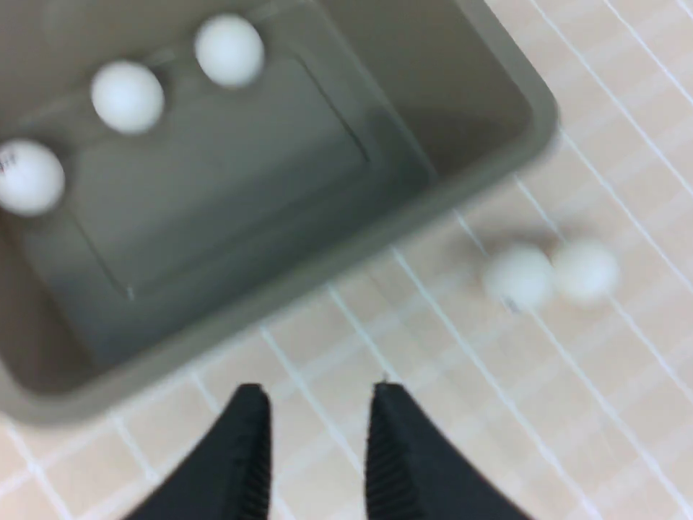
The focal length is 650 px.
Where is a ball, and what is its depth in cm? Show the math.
Position in the image: (229, 44)
Endpoints: (201, 66), (259, 36)
Span in pixels = sqrt((259 - 201)^2 + (66 - 36)^2) = 65 px
True span: about 3.8 cm
Depth = focal length * true span / span in pixels = 650 * 3.8 / 65 = 38.0 cm
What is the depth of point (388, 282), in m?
0.38
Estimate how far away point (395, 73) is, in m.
0.39
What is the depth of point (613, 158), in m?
0.42
